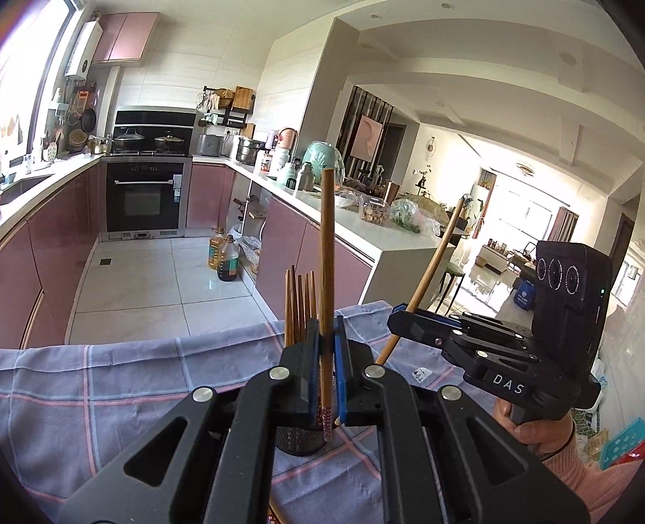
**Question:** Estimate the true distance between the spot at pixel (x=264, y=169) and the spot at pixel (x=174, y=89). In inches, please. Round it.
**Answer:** 60 inches.

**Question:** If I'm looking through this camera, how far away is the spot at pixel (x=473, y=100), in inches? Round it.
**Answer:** 91 inches.

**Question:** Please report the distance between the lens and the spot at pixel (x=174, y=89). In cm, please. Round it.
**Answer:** 175 centimetres.

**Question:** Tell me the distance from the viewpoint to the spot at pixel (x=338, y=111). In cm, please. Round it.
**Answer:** 305 centimetres.

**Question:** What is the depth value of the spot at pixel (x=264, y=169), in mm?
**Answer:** 1765 millimetres.

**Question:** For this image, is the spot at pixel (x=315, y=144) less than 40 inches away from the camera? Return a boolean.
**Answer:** False

